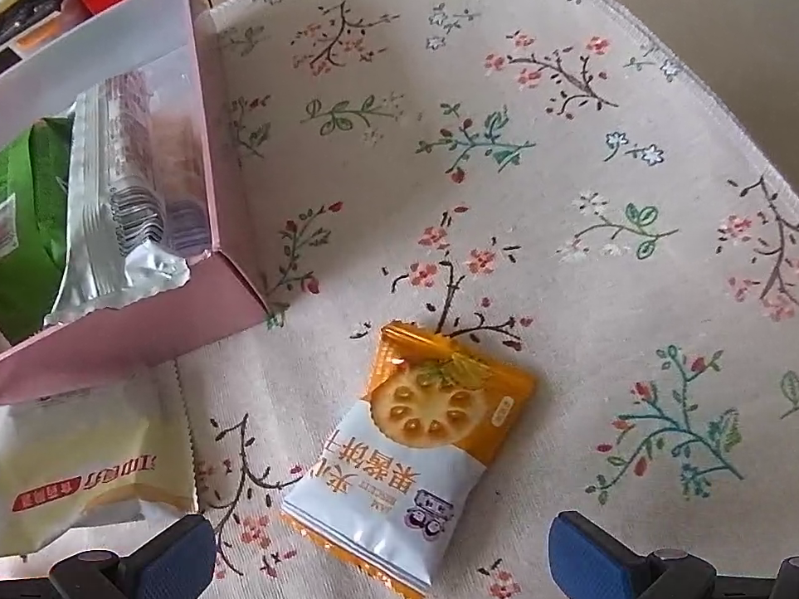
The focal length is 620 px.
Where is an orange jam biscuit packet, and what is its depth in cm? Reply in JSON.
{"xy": [389, 484], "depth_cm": 17.1}
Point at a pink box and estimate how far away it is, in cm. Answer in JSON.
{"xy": [168, 20], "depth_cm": 27.4}
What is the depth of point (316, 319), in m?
0.21
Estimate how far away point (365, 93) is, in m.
0.25
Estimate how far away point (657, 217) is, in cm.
19.0
